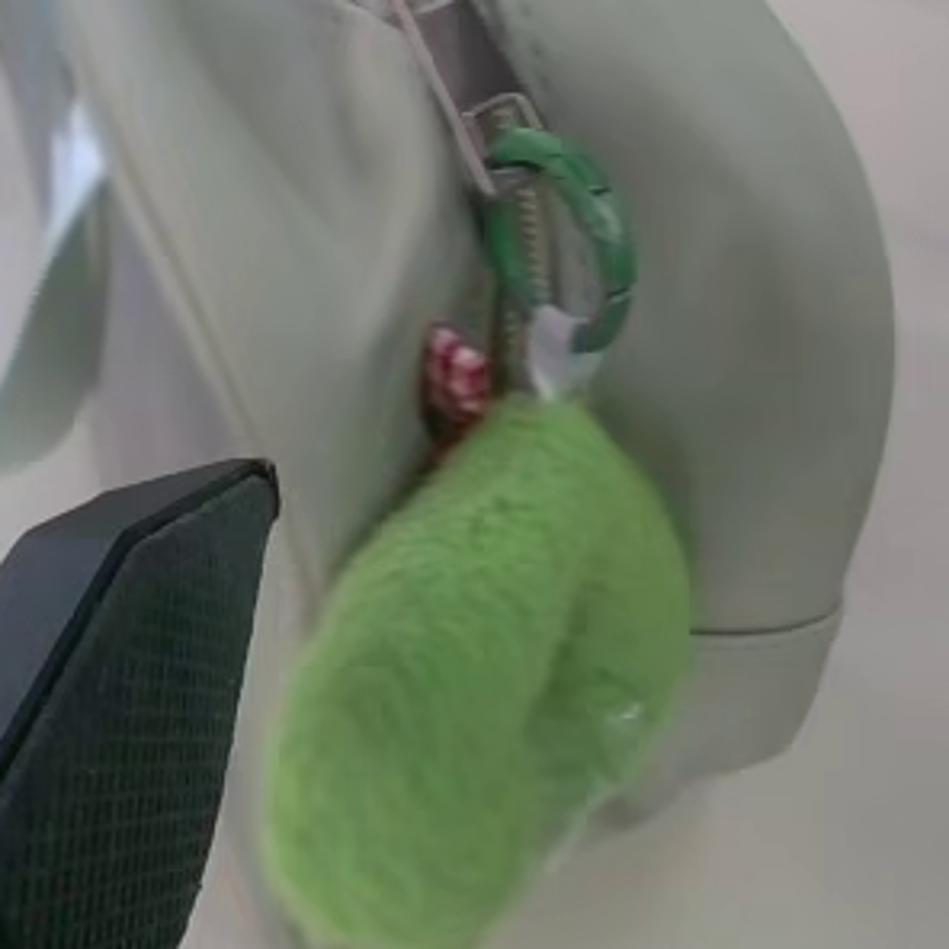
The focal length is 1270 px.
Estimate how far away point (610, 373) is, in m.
0.145
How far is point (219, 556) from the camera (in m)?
0.093
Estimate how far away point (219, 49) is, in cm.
13.8
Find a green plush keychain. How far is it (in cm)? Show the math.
Position in the image: (492, 668)
Edge pixels: (280, 899), (652, 491)
Size in pixels = √((652 − 280)² + (899 − 491)²) = 552 px
True size ≈ 5.7 cm
Distance from the camera = focal length × true size ÷ size in pixels = 1270 × 5.7 ÷ 552 = 13.1 cm
